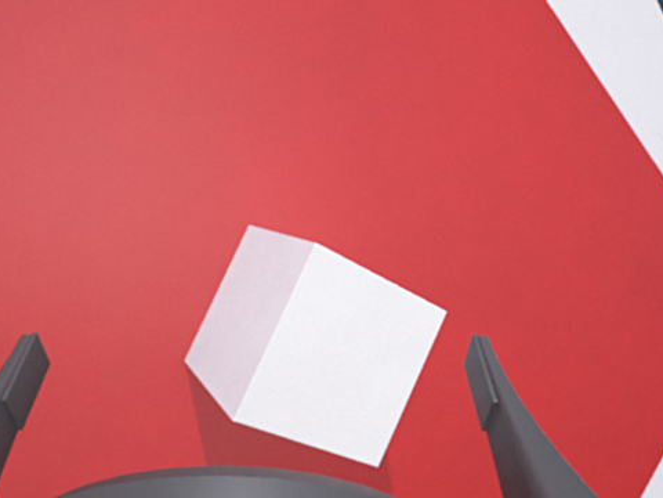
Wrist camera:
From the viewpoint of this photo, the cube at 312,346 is 0.151 m away.
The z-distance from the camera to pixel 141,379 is 0.180 m.
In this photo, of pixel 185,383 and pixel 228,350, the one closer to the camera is pixel 228,350.
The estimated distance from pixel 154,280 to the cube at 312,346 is 0.060 m.
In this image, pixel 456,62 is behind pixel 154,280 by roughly 0.046 m.
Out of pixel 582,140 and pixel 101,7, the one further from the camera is pixel 582,140.
